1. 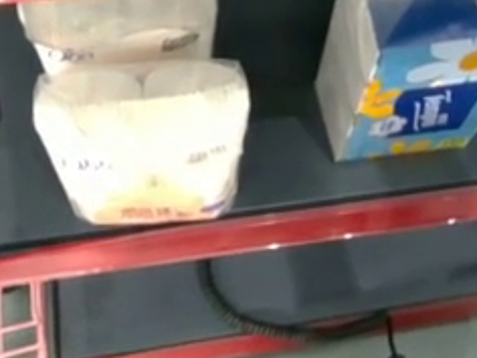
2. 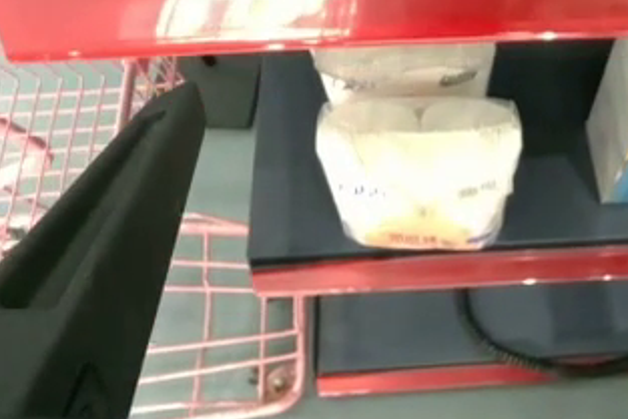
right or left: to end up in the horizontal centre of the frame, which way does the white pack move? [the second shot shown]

Left.

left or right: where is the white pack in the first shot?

Left.

